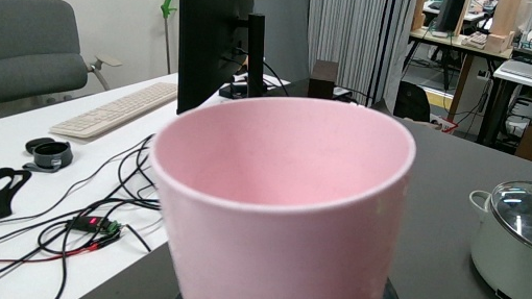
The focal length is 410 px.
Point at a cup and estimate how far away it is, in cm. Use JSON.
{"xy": [282, 190], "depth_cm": 14.6}
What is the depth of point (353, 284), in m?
0.093
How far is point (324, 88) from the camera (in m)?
1.263
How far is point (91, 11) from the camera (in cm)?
216.5
